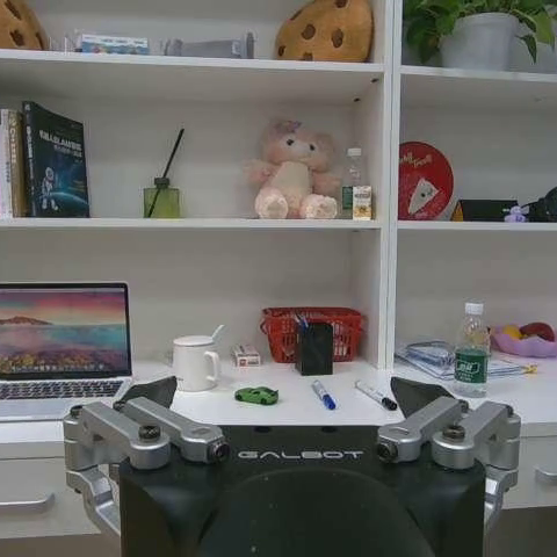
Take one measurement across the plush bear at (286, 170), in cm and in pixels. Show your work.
Real size: about 20.9 cm
Endpoints: (247, 170), (327, 170)
Apparent size = 327 - 247 = 80 px
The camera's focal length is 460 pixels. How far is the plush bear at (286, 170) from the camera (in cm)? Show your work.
Depth = focal length * real size / apparent size = 460 * 20.9 / 80 = 120.2 cm
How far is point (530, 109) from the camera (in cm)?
124.8
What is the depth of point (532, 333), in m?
1.22
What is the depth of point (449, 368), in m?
1.00
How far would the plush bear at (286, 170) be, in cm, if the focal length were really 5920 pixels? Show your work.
Depth = focal length * real size / apparent size = 5920 * 20.9 / 80 = 1546.6 cm
